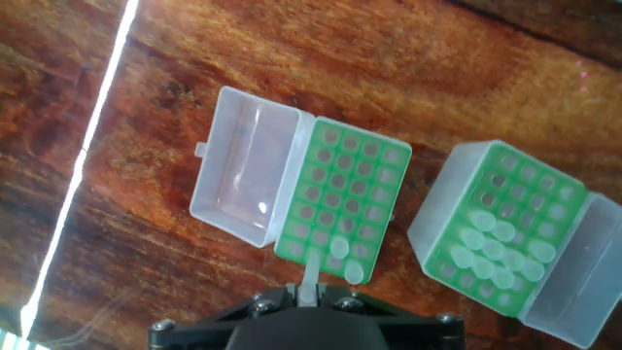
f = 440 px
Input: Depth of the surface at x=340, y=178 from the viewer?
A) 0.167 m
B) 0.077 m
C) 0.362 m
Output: C
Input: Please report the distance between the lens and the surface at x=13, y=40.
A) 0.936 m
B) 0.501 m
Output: B
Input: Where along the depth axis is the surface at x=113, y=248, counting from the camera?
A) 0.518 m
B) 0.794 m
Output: A
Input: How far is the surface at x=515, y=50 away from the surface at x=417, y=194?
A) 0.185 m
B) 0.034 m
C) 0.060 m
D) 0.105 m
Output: A
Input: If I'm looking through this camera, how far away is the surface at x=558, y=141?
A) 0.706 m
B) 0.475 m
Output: B
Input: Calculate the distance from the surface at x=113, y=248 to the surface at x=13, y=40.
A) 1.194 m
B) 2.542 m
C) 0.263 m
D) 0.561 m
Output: C
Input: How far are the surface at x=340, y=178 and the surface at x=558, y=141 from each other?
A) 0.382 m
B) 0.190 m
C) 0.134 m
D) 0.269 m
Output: D
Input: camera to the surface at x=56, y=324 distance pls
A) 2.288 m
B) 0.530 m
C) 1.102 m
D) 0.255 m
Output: B
